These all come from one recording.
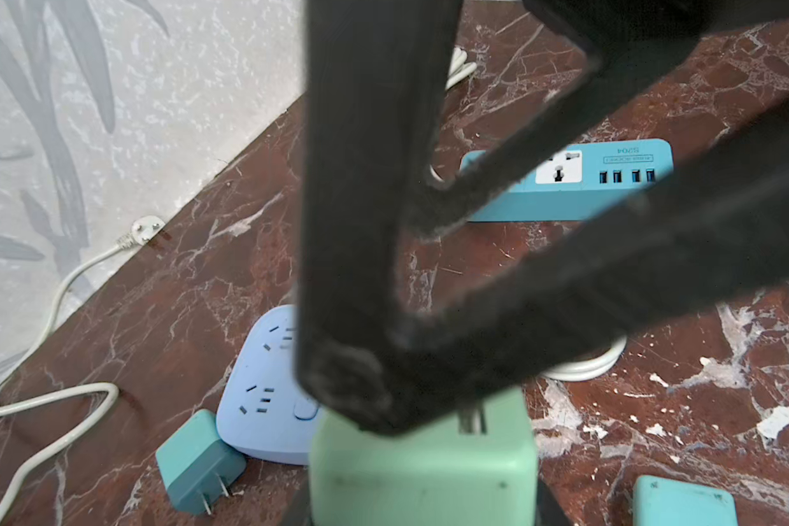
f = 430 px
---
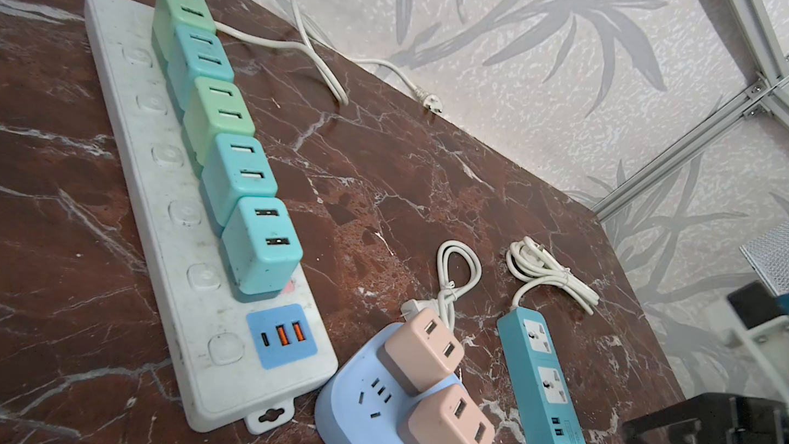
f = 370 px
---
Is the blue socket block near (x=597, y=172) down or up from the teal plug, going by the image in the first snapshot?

Up.

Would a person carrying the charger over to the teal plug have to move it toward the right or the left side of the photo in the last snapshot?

Left.

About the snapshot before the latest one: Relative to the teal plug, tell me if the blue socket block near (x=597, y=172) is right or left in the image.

Right.

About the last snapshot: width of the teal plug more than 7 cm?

No.

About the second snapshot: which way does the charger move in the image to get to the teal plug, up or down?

Up.

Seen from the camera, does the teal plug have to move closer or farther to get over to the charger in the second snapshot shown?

Farther.

